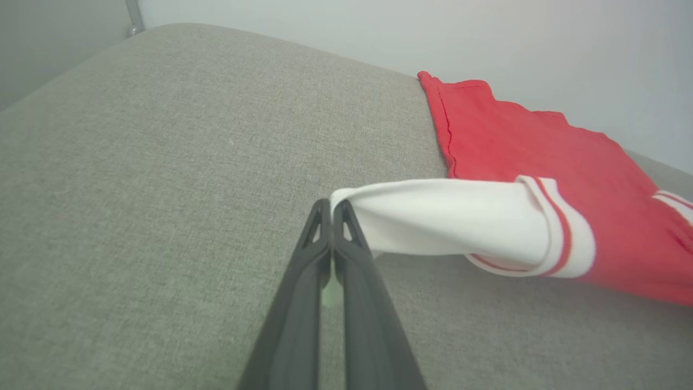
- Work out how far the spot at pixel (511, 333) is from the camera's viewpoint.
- 0.167 meters
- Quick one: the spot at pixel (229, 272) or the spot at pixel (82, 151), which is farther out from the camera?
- The spot at pixel (82, 151)
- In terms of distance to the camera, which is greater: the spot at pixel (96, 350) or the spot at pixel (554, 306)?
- The spot at pixel (554, 306)
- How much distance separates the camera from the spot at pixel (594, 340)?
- 0.176 meters
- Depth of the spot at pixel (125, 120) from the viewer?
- 0.210 meters
